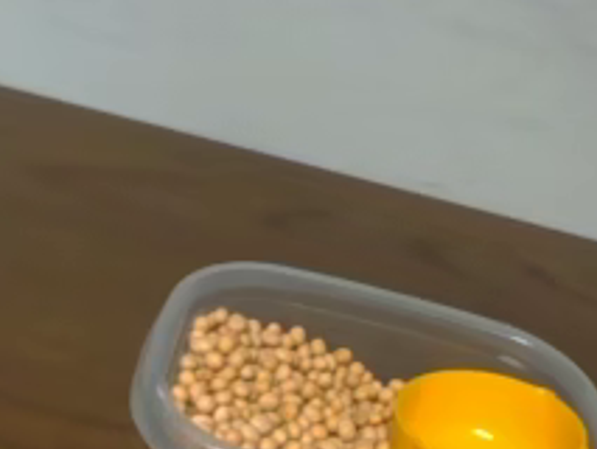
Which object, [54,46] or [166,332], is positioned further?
[54,46]

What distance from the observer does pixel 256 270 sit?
34.0cm

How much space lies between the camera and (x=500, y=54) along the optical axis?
58.8 centimetres

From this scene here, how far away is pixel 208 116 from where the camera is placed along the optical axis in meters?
0.615

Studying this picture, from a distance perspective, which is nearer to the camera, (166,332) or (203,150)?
(166,332)

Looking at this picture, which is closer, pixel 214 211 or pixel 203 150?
pixel 214 211

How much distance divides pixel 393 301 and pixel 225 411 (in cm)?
9.5

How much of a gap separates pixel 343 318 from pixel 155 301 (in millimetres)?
126

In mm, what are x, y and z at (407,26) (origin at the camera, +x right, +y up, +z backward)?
(70, 124, -584)

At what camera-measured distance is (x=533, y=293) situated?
0.545m

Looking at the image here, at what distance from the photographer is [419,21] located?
0.582 meters

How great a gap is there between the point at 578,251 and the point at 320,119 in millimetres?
196

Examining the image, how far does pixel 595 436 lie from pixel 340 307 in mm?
103

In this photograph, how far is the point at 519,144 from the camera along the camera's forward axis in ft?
2.015

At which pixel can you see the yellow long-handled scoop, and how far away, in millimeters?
(497,441), 308 millimeters

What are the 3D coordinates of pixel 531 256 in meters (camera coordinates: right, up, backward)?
(0.152, -0.021, -0.590)

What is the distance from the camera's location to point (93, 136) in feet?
1.918

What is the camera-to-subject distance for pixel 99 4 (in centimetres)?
58.7
